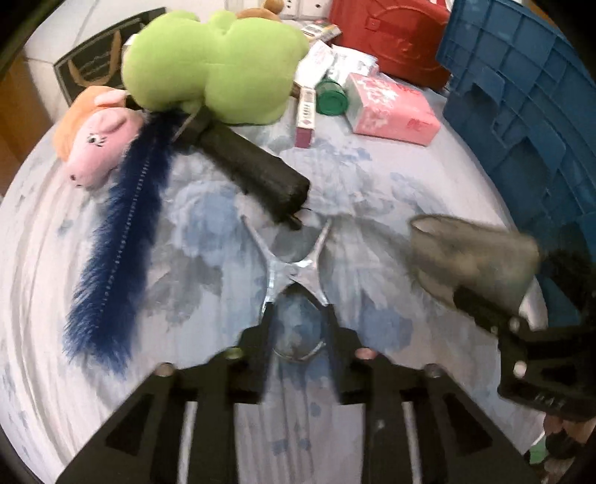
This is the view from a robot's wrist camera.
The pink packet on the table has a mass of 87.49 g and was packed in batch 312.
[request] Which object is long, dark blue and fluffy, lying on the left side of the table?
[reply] A fluffy duster
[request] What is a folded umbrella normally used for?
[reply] It is normally used to keep off rain or sun.
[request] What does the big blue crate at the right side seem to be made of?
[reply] It seems to be made of plastic.
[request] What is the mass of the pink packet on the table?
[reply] The pink packet has a mass of 87.49 g.
[request] Please report the distance between the lens and the spot at (x=472, y=256). Measure in millimeters.
[reply] 119 mm
